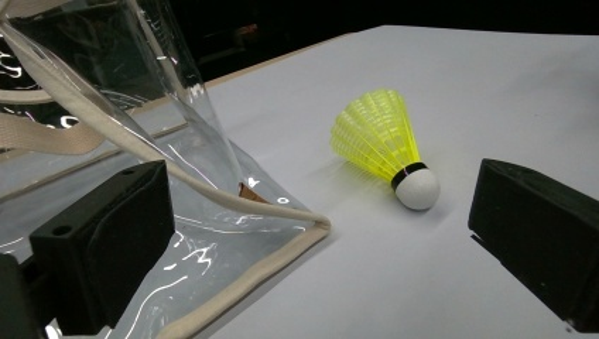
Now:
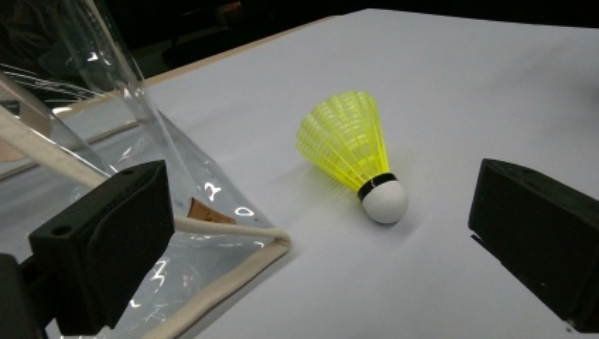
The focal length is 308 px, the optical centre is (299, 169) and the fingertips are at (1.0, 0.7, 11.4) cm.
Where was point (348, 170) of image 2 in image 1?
[381, 161]
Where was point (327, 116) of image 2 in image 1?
[360, 112]
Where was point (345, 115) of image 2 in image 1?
[377, 110]
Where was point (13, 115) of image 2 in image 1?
[95, 106]
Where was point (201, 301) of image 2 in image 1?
[248, 278]
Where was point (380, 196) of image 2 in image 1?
[414, 183]
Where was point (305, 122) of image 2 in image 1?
[340, 118]
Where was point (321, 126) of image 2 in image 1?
[355, 121]
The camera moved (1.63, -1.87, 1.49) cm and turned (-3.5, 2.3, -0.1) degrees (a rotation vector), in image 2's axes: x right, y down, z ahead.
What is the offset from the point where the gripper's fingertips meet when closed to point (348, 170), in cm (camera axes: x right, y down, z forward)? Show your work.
Match in image 1: (381, 161)
Lens distortion: small
Without the rotation = (381, 161) rotated by (3.5, -2.3, 0.1) degrees = (368, 142)
Parallax in y = 142 − 170 = -28 px
Pixels from centre = 142 − 169 = -27 px
Depth = (focal length × move down − pixels from centre × move ahead) ÷ parallax = (308 × (-1.87) − (-27) × 1.49) ÷ (-28) = (-575.96 − (-40.23)) ÷ (-28) = -535.73 ÷ (-28) = 19.1 cm
Right of the camera = (x − centre x) × depth ÷ focal length = (348 − 299) × 19.1 ÷ 308 = 3.0 cm
Down from the camera = (y − centre y) × depth ÷ focal length = (170 − 169) × 19.1 ÷ 308 = 0.1 cm
From the fingertips = (right, down, depth) − fingertips = (3.0, 0.1, 19.1) − (1.0, 0.7, 11.4) = (2.0, -0.6, 7.7) cm
Would closing now pinch that exact spot? no
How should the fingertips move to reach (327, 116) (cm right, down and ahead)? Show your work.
Match in image 1: (360, 112)
Lens distortion: small
Without the rotation = (360, 112) rotated by (3.5, -2.3, 0.1) degrees = (348, 93)
Parallax in y = 93 − 116 = -23 px
Pixels from centre = 93 − 169 = -76 px
Depth = (focal length × move down − pixels from centre × move ahead) ÷ parallax = (308 × (-1.87) − (-76) × 1.49) ÷ (-23) = (-575.96 − (-113.24)) ÷ (-23) = -462.72 ÷ (-23) = 20.1 cm
Right of the camera = (x − centre x) × depth ÷ focal length = (327 − 299) × 20.1 ÷ 308 = 1.8 cm
Down from the camera = (y − centre y) × depth ÷ focal length = (116 − 169) × 20.1 ÷ 308 = -3.5 cm
From the fingertips = (right, down, depth) − fingertips = (1.8, -3.5, 20.1) − (1.0, 0.7, 11.4) = (0.8, -4.2, 8.7) cm
Would closing now pinch that exact spot? no
